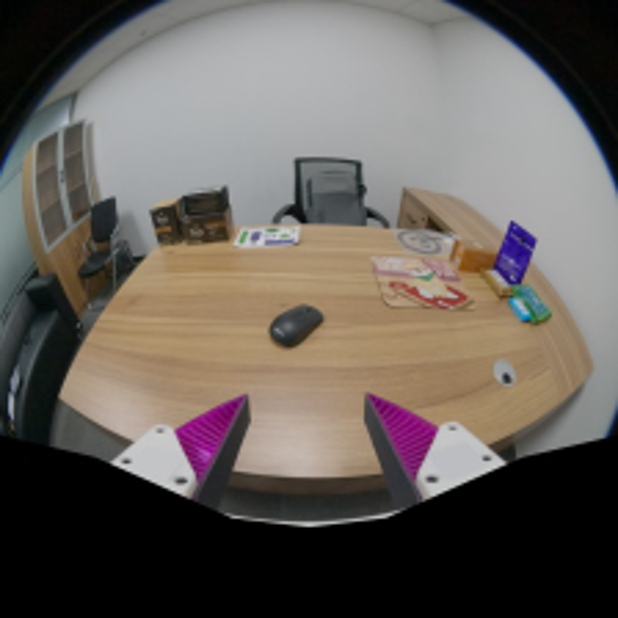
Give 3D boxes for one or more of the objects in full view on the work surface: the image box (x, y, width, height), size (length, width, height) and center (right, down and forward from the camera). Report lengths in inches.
- black computer mouse: [270, 303, 53, 45]; [3.9, 2.1, 1.2]; [-0.9, 1.2, 16.9] in

